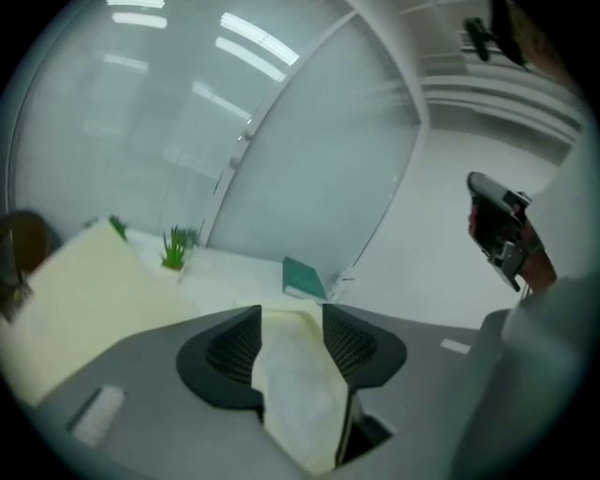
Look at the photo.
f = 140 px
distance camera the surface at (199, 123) 0.288 m
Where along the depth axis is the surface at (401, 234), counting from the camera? 1.011 m
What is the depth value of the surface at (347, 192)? 0.745 m
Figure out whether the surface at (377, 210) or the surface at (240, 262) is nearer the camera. the surface at (240, 262)
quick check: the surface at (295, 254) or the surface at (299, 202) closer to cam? the surface at (299, 202)
